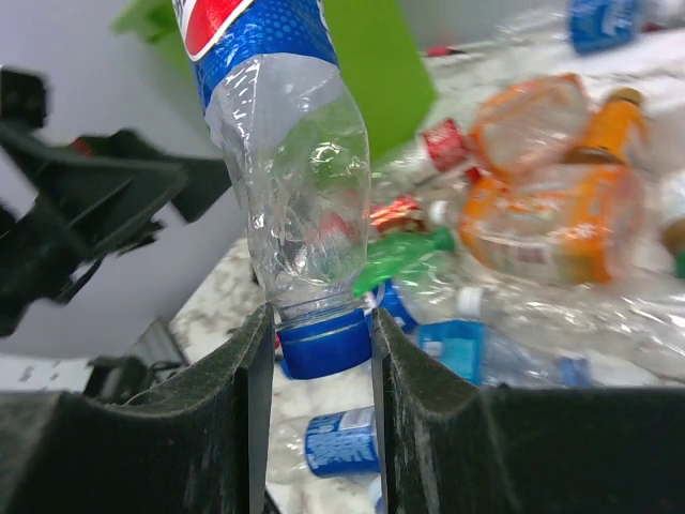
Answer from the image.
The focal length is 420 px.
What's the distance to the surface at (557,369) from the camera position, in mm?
352 mm, roughly.

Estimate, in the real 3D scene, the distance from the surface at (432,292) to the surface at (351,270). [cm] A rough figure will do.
Approximately 30 cm.

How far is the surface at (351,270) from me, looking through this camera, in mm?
About 136 mm from the camera.

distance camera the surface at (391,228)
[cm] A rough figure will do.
I'd estimate 50 cm.

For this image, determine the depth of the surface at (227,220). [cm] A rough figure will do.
86 cm or so.

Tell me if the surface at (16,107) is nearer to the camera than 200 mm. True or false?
False.

